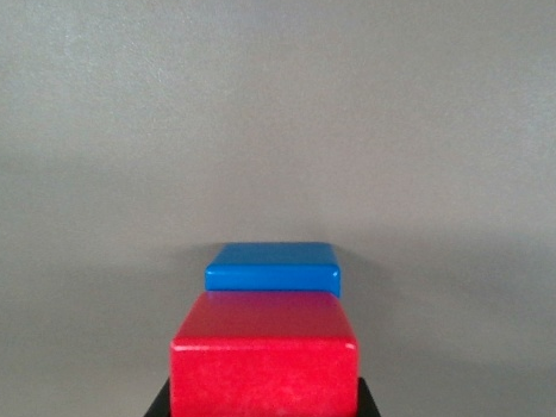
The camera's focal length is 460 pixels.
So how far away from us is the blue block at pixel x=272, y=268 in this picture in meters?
0.168 metres

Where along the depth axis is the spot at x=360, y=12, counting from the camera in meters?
0.199 metres

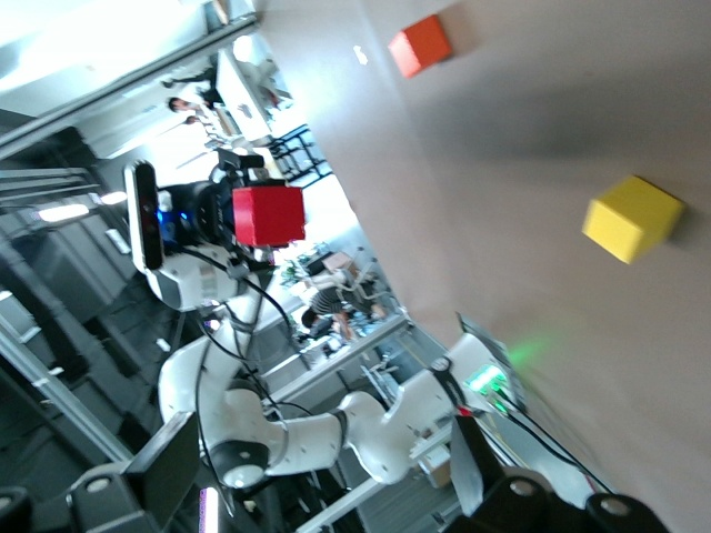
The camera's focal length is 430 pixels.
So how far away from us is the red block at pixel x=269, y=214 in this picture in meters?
0.372 metres

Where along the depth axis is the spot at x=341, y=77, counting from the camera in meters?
0.914 metres

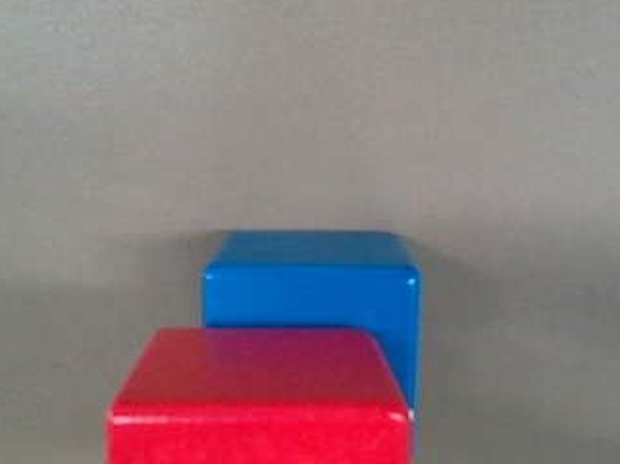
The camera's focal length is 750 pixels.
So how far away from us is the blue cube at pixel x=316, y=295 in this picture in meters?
0.169 metres

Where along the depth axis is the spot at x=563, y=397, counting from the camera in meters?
0.221 metres

